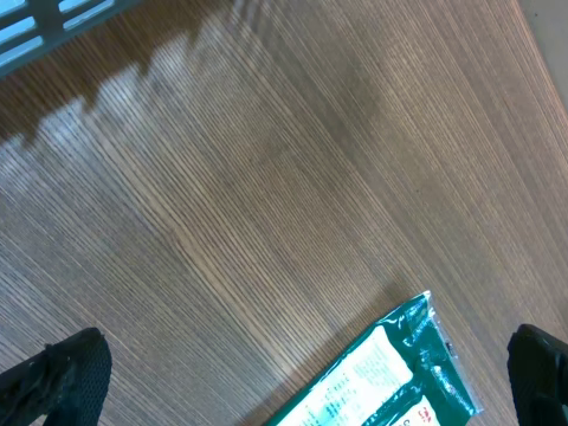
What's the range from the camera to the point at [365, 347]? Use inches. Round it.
11
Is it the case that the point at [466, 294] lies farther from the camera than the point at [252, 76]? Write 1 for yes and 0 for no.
1
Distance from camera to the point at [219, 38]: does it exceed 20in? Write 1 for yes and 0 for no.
0
